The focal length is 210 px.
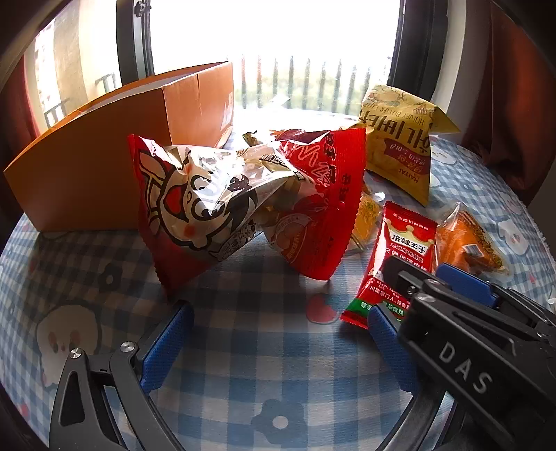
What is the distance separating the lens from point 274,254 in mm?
153

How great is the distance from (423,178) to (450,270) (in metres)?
0.13

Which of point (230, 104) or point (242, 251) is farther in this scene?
point (230, 104)

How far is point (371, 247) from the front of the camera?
162mm

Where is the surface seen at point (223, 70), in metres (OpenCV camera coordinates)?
(-0.064, -0.192, 0.176)

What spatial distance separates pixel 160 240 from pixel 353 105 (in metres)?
2.17

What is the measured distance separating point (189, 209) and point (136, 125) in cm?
6.7

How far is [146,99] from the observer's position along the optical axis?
3.15 inches

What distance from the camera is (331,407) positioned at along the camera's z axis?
0.294ft

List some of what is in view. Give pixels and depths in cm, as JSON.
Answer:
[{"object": "big red cartoon bag", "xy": [222, 201], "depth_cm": 9.8}, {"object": "orange cardboard box", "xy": [104, 167], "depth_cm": 10.7}, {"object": "blue checked tablecloth", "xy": [264, 350], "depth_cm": 10.9}]

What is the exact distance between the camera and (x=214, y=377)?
97 millimetres

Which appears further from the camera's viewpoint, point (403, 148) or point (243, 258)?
point (403, 148)

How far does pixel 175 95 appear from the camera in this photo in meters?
0.09

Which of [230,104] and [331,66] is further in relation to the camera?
[331,66]

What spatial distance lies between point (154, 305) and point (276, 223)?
0.10 meters

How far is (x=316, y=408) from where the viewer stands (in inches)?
3.51

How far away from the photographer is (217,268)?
14.3 cm

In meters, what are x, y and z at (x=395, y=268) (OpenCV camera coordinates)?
(0.069, 0.016, 0.116)
